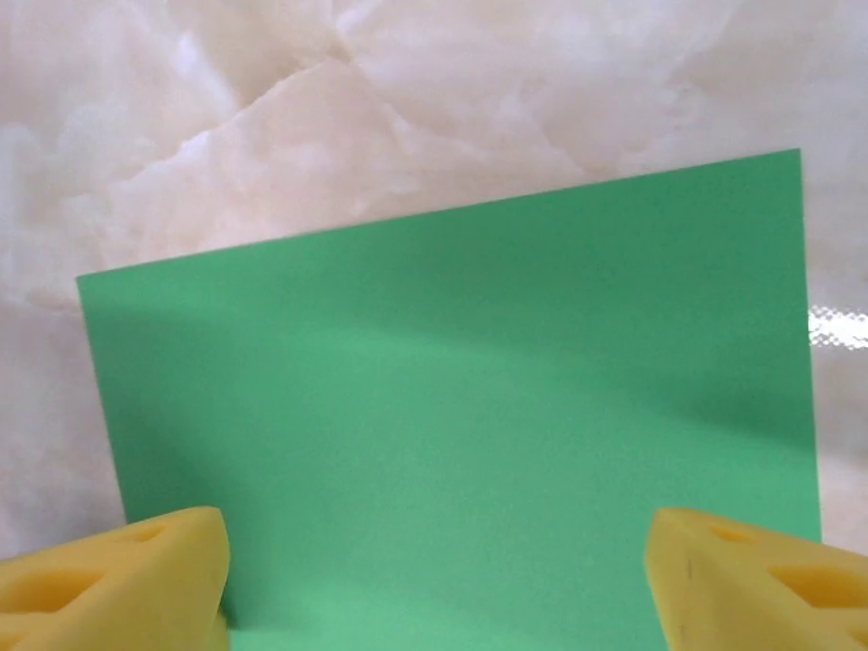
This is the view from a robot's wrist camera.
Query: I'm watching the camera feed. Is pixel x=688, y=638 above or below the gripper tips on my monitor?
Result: below
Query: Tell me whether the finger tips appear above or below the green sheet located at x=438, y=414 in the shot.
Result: below
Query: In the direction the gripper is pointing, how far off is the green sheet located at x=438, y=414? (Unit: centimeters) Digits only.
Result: 4.1
